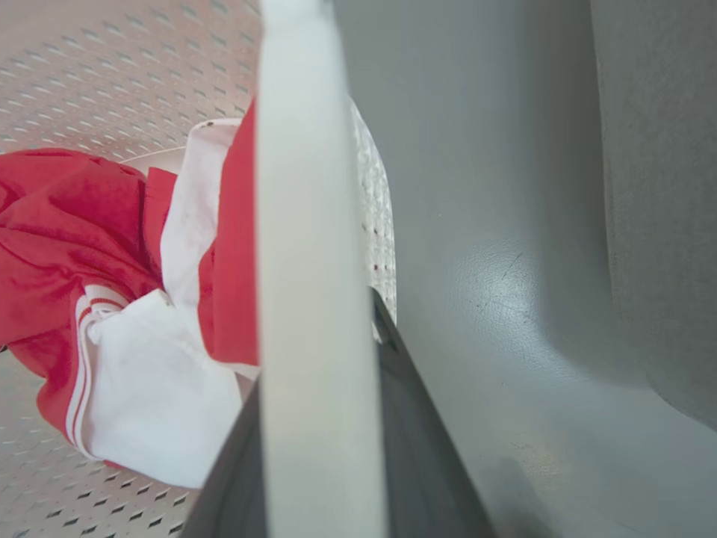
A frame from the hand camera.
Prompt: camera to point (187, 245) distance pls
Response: Estimated at 16.4 cm.

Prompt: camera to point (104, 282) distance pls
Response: Estimated at 17.2 cm.

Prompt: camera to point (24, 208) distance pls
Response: Estimated at 16.6 cm.

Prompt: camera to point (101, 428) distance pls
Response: Estimated at 16.1 cm.

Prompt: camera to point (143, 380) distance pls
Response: Estimated at 16.0 cm.

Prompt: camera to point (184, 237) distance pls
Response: Estimated at 16.5 cm.

